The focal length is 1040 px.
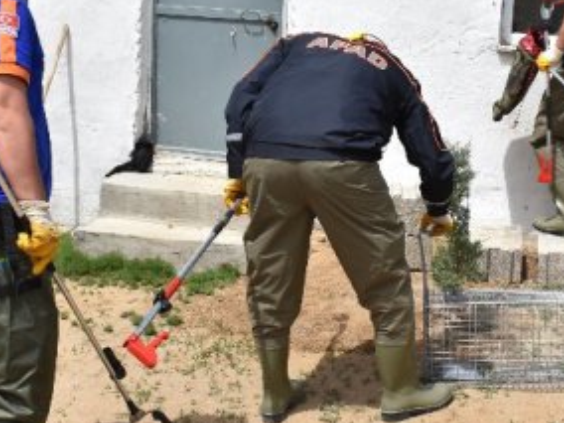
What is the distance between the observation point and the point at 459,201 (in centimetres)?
650

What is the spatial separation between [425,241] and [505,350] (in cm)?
129

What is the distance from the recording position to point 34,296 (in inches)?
149

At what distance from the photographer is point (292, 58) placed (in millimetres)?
4645

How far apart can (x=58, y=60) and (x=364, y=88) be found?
3.59 metres

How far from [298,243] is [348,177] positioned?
0.44 m

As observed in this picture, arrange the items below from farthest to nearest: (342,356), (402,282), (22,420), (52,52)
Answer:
(52,52) → (342,356) → (402,282) → (22,420)

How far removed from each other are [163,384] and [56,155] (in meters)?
2.84

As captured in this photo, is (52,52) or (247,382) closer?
(247,382)

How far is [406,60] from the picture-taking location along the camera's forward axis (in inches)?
274

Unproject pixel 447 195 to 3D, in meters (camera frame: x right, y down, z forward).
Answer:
(0.76, -0.07, 4.72)

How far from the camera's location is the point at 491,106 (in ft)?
22.7

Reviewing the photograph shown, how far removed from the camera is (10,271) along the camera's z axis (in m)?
3.72

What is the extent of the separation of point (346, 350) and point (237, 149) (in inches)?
61.3

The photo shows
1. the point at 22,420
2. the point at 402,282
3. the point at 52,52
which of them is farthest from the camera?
the point at 52,52

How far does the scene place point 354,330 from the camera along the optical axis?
5.94m

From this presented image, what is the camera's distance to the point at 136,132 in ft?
24.8

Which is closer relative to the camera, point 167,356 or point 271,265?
point 271,265

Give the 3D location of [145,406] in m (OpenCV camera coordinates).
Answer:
(-0.66, 0.95, 5.22)

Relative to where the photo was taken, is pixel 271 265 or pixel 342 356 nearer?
pixel 271 265

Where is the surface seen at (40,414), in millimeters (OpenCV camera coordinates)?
(-866, 725, 3865)

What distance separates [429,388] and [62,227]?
12.2 ft

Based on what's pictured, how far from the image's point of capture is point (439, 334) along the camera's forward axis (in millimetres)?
5709
